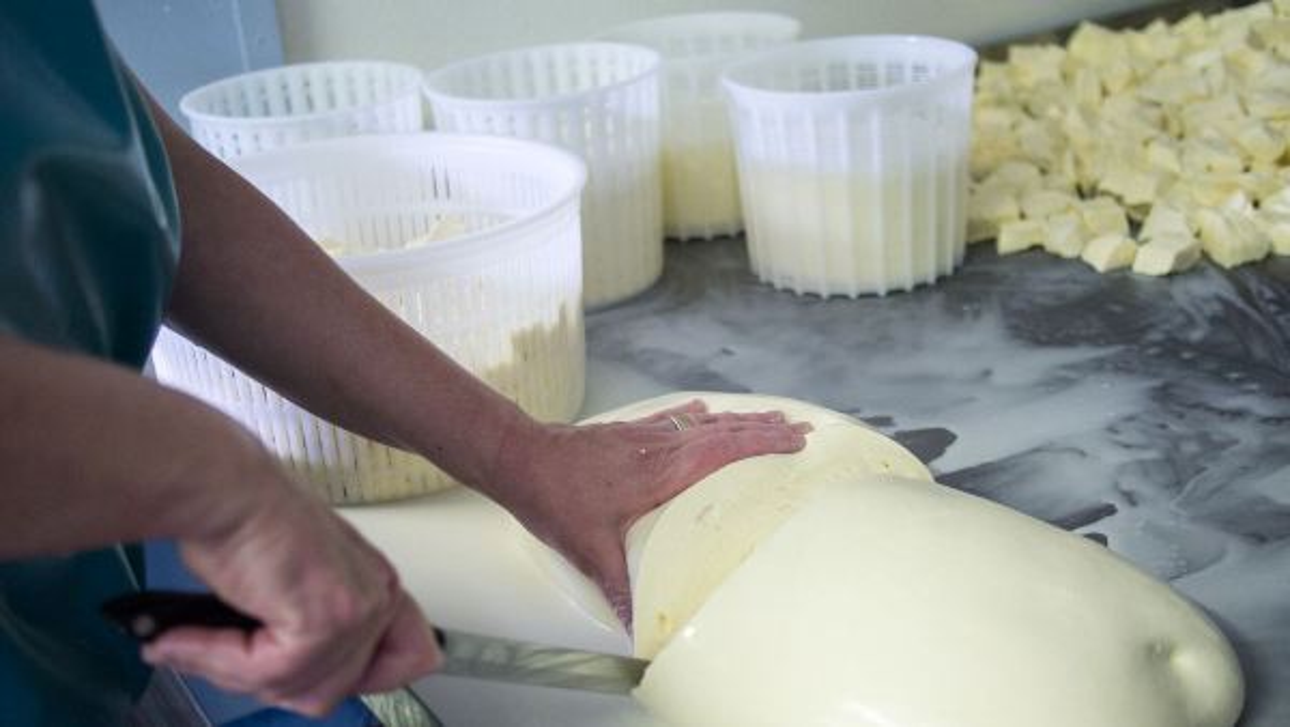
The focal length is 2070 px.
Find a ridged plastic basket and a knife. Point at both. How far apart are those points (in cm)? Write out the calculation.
Ridged plastic basket: at (424, 284), depth ≈ 138.1 cm
Knife: at (452, 644), depth ≈ 99.8 cm
Offset across the image ≈ 19.5 cm
Depth offset = 138.1 - 99.8 = 38.3 cm
Distance = sqrt(offset across the image^2 + depth offset^2) = sqrt(19.5^2 + 38.3^2) = 43.0 cm
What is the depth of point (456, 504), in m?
1.416
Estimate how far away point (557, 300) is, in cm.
145.8
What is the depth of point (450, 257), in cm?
137.5
